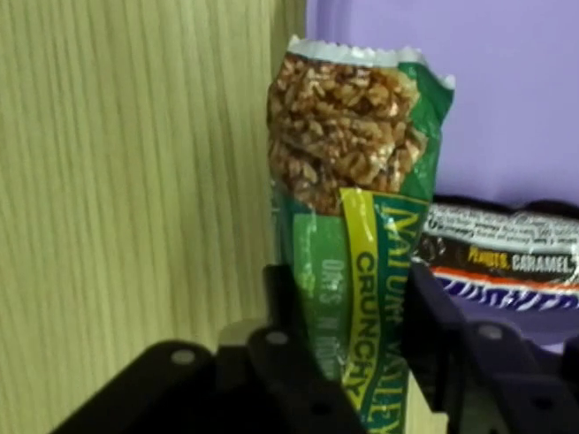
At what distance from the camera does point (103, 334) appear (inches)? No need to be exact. 9
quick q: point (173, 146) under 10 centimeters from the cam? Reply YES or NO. NO.
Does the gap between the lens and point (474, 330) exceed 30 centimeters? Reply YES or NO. NO.
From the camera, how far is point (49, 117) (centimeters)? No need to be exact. 23
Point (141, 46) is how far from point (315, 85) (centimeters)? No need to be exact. 10
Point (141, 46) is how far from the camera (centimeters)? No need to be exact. 23
